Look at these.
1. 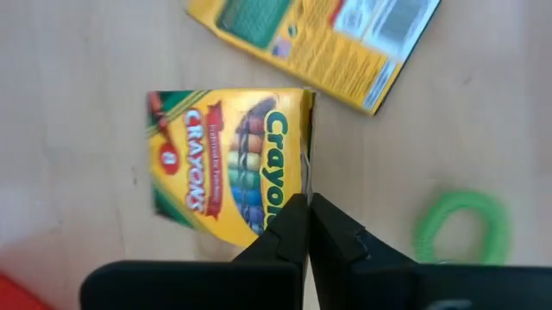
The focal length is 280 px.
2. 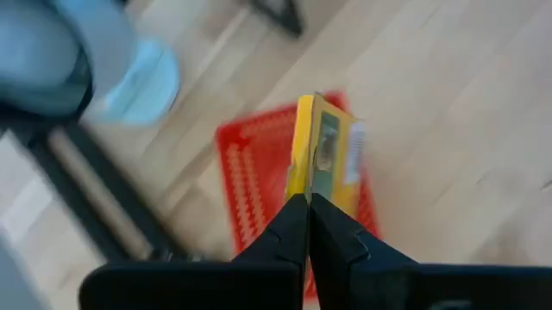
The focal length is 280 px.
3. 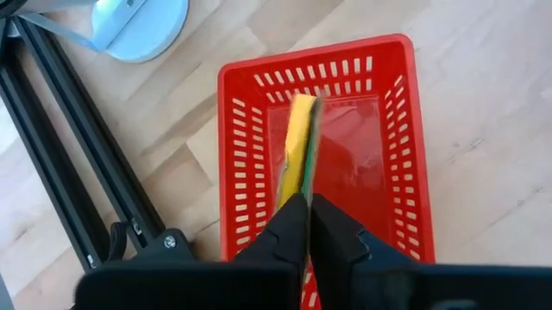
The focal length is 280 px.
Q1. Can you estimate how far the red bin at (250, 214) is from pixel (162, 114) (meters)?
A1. Roughly 0.133 m in a straight line.

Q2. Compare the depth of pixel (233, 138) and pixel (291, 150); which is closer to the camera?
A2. Pixel (291, 150), I think.

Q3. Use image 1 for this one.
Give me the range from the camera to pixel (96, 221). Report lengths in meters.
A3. It's 0.179 m away.

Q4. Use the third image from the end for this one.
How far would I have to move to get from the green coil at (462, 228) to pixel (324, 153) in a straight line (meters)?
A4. I'd say 0.083 m.

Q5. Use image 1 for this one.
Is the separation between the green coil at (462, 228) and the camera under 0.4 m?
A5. Yes

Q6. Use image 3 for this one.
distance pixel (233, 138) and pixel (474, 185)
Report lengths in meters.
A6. It's about 0.160 m.

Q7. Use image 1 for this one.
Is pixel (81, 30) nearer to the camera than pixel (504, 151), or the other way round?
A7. Going with pixel (504, 151).

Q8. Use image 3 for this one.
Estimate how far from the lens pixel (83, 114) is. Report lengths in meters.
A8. 0.257 m from the camera.

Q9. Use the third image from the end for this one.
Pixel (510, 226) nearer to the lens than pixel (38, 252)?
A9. Yes

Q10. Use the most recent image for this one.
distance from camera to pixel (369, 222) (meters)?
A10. It's roughly 0.196 m from the lens.

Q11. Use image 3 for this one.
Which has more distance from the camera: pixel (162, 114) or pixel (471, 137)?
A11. Pixel (162, 114), by depth.

